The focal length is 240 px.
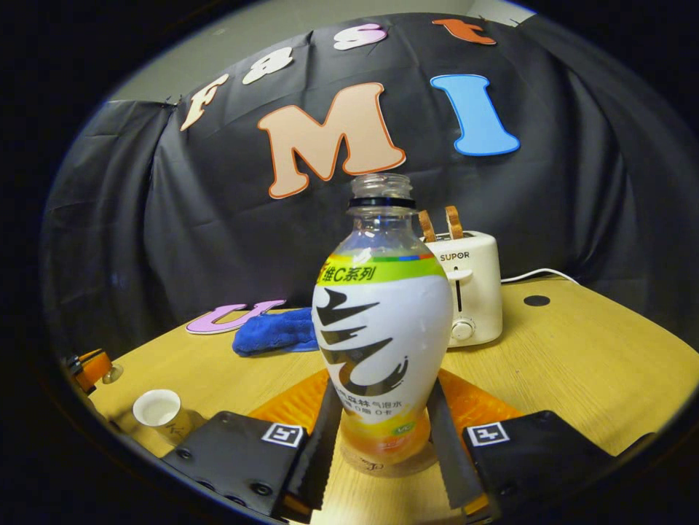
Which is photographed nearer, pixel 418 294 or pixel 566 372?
pixel 418 294

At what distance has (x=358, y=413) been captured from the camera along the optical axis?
3.83 inches

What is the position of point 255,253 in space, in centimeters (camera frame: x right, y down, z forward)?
(-29.2, -3.3, 68.5)

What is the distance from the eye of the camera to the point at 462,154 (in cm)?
49.6

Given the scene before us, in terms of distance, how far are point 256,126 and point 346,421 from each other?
81.8 centimetres

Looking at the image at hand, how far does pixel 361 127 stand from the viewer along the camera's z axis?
528 mm

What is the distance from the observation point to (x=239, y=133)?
60.0 cm

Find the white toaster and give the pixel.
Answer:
(471, 292)

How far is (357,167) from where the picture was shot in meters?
0.56

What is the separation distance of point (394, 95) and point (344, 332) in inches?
27.19

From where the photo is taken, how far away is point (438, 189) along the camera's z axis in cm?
53.2

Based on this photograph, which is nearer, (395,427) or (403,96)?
(395,427)

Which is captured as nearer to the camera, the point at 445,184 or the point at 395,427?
the point at 395,427

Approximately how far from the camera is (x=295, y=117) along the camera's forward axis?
554 millimetres

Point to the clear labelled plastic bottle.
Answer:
(382, 328)

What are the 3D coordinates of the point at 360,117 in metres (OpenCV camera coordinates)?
(0.009, -0.445, 0.520)

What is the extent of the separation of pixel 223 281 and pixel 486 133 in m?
0.96

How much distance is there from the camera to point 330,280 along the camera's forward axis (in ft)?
0.30
